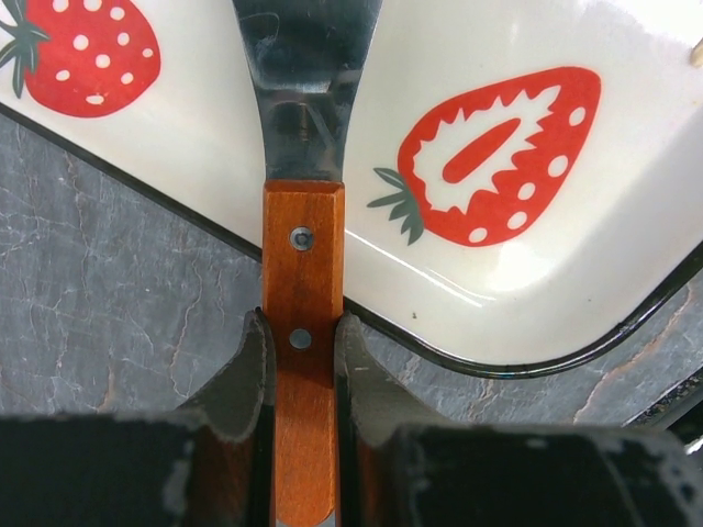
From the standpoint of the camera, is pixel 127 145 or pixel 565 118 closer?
pixel 565 118

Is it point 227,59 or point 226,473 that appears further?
point 227,59

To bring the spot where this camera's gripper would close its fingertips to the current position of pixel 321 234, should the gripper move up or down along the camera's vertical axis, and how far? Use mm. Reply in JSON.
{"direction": "up", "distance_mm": 27}

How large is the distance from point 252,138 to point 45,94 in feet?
0.240

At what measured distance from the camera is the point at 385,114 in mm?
143

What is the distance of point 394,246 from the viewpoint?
15.9 centimetres

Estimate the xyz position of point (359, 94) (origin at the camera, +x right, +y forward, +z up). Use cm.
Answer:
(0.2, 14.2, 5.0)

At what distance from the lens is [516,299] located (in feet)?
0.515

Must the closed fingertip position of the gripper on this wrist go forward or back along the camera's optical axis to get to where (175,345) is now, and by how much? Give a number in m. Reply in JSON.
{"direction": "forward", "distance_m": 0.054}

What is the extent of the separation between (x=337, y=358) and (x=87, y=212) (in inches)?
5.36

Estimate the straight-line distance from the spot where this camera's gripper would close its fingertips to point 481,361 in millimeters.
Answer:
56

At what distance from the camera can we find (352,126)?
0.480 feet

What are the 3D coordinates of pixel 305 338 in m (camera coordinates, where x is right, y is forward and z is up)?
(-0.013, 0.130, -0.021)

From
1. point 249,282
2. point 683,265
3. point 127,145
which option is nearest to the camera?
point 683,265

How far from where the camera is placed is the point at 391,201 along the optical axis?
0.503ft

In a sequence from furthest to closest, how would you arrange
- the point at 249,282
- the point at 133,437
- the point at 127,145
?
the point at 249,282 → the point at 127,145 → the point at 133,437

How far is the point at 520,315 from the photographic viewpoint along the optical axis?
0.516 feet

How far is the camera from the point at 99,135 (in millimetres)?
154

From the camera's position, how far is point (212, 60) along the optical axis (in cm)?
14.7

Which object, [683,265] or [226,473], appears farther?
[683,265]

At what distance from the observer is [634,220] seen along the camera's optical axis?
0.463 feet

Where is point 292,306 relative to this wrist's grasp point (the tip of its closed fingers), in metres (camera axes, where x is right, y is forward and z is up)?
(-0.003, -0.020, 0.007)

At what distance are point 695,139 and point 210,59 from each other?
0.457ft

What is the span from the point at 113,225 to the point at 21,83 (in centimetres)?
5.8

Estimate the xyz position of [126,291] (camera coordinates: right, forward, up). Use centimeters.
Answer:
(-9.6, 19.7, -1.2)

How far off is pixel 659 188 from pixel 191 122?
14.2 centimetres
